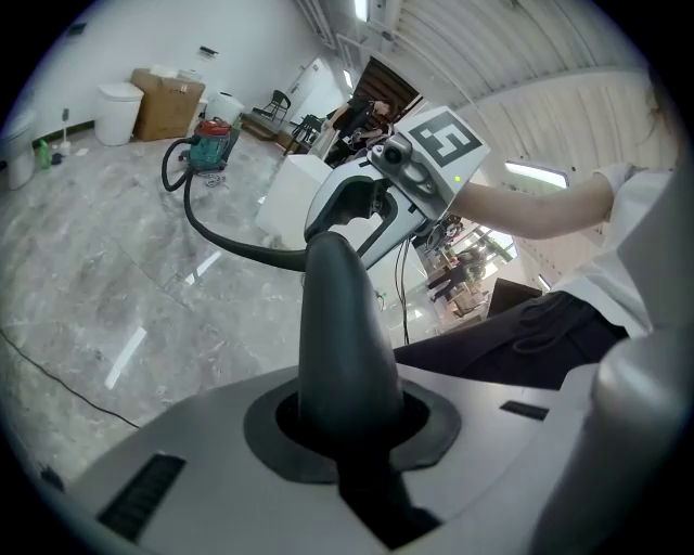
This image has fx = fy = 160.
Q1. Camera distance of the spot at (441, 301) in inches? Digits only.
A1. 168

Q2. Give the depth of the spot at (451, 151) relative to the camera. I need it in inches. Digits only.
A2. 4

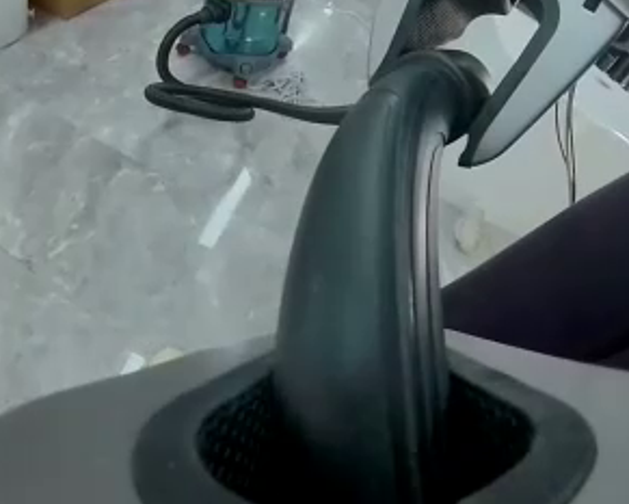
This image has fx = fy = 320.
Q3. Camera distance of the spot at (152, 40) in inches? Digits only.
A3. 43

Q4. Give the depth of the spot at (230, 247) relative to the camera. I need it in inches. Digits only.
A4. 34

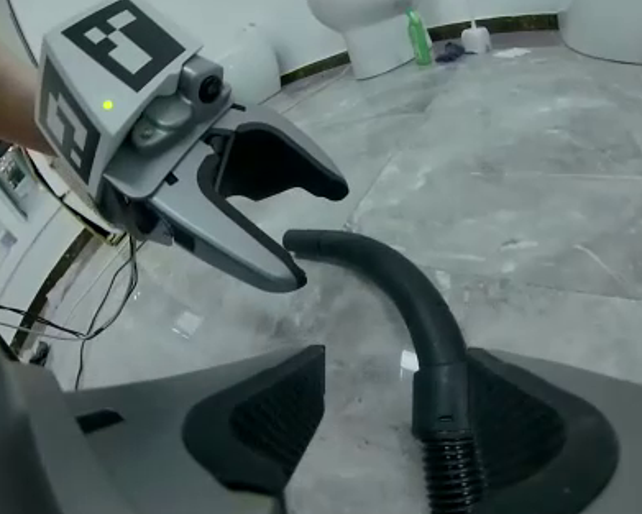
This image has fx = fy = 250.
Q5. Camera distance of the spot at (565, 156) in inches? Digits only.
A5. 8

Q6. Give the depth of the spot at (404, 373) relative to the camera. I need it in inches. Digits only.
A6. 7

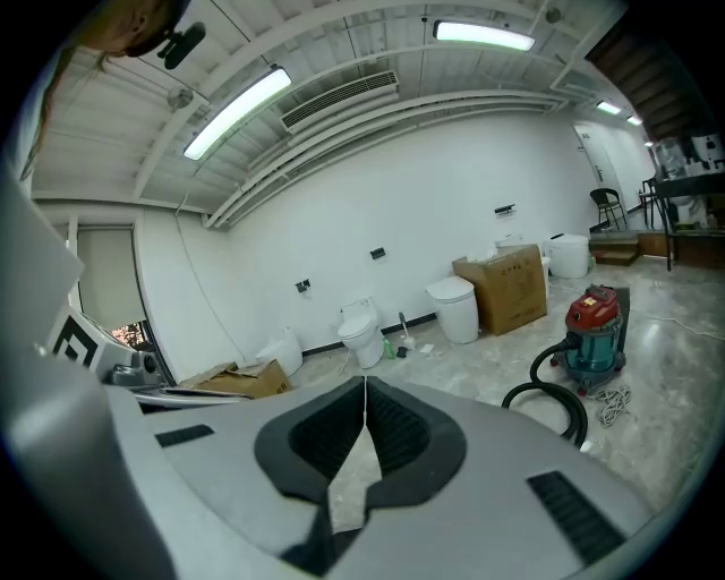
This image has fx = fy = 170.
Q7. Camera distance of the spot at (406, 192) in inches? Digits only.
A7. 76

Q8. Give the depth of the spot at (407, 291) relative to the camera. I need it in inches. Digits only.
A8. 85

